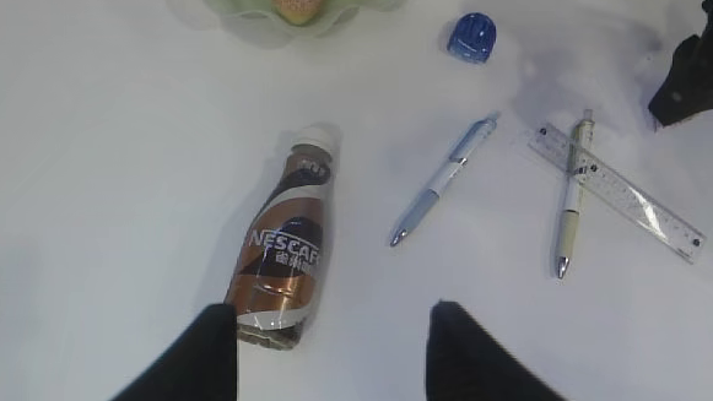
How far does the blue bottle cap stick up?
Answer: 1.8 centimetres.
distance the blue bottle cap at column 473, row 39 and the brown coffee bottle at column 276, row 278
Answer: 27.1 centimetres.
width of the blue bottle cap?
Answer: 3.5 centimetres.
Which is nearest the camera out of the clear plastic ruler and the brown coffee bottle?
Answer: The brown coffee bottle.
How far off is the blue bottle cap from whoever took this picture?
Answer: 51.5 centimetres.
